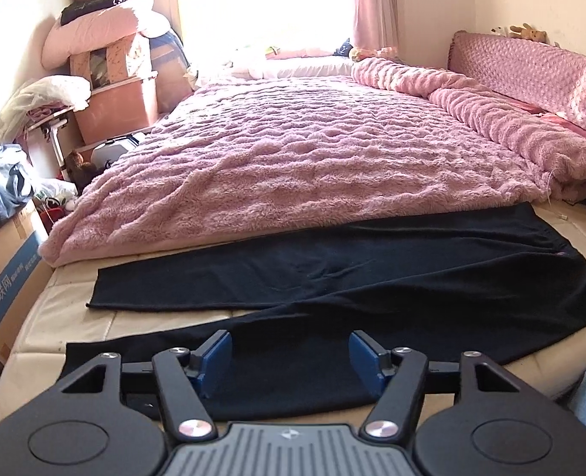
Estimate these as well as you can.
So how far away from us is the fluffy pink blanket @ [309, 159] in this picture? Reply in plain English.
From where the picture was taken, the fluffy pink blanket @ [309, 159] is about 68.8 cm away.
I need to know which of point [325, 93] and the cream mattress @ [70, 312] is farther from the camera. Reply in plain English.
Between point [325, 93] and the cream mattress @ [70, 312], the one lying at greater depth is point [325, 93].
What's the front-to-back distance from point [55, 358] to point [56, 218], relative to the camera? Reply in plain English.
Measured from the camera, point [56, 218] sits behind point [55, 358] by 91.4 cm.
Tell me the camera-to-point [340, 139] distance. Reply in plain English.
The depth of point [340, 139] is 80.1 cm.
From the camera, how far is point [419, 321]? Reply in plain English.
In camera coordinates, point [419, 321] has a depth of 37.8 cm.
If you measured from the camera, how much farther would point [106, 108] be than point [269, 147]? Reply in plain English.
Point [106, 108] sits deeper in the scene than point [269, 147], by 92.1 cm.
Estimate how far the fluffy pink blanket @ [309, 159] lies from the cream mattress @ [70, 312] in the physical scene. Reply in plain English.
The cream mattress @ [70, 312] and the fluffy pink blanket @ [309, 159] sit about 57.1 cm from each other.
